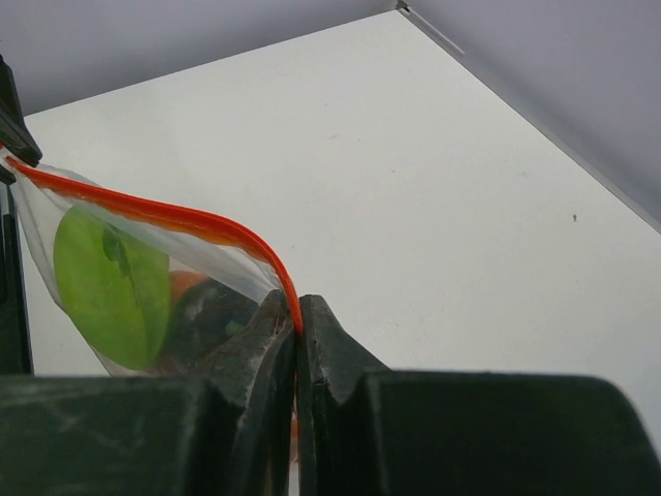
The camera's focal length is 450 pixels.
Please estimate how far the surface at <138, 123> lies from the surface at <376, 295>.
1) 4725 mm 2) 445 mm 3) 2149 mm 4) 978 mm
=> 2)
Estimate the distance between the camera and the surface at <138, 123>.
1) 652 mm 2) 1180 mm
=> 1)
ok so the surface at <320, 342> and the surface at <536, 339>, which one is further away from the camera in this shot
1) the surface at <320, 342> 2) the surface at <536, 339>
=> 2)
